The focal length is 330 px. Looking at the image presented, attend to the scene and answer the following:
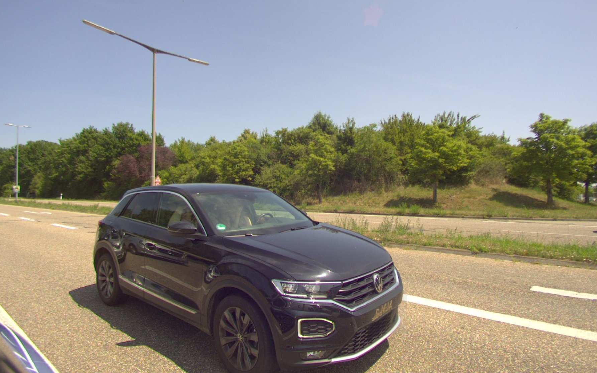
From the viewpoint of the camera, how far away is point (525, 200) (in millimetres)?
27420

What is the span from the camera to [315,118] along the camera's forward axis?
1654 inches

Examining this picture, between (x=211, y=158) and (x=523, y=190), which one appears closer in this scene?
(x=523, y=190)

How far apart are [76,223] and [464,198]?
26670 mm

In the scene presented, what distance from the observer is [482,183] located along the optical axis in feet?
101

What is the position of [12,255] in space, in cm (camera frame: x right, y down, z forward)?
(-659, 154, 745)

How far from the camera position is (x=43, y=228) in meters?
13.0

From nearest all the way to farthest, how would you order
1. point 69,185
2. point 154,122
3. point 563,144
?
point 154,122
point 563,144
point 69,185

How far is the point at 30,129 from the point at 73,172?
907 inches

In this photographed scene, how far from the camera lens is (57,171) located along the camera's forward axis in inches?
2590

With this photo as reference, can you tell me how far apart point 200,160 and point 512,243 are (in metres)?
41.4

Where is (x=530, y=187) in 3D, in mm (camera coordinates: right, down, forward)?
(22616, 56, 33348)

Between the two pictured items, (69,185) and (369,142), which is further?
(69,185)

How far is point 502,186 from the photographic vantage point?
103 feet

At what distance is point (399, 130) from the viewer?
109 feet

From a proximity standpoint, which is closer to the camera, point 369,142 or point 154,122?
point 154,122

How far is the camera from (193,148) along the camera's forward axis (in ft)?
195

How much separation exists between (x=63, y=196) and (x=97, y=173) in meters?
12.8

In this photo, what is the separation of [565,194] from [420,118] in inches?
767

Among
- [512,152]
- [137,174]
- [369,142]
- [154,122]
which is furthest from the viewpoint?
[137,174]

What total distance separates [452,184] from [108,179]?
56.1 meters

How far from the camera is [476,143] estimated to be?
3298cm

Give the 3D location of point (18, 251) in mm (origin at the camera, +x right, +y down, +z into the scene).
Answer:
(-6808, 1543, 7879)
